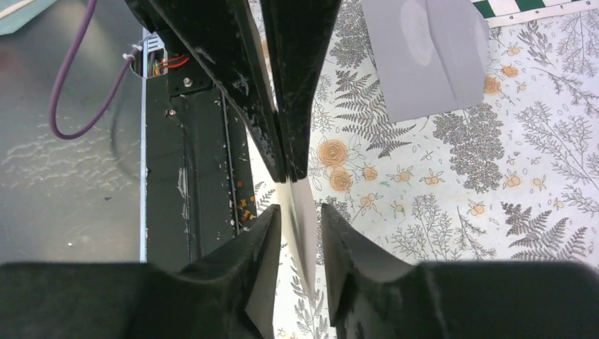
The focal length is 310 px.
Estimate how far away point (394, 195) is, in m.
0.385
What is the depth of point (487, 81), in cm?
42.4
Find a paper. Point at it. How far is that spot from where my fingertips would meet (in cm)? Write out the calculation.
Where the fingertips would meet: at (300, 210), depth ≈ 14.9 cm
Paper: at (429, 33), depth ≈ 42.6 cm
Forward = object depth - fingertip depth = 42.6 - 14.9 = 27.7 cm
Right of the fingertips ≈ 18.0 cm
Down from the fingertips ≈ -21.4 cm
Total distance = √(forward² + right² + down²) = √(27.7² + 18.0² + (-21.4)²) = 39.4 cm
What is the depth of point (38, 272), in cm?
3.4
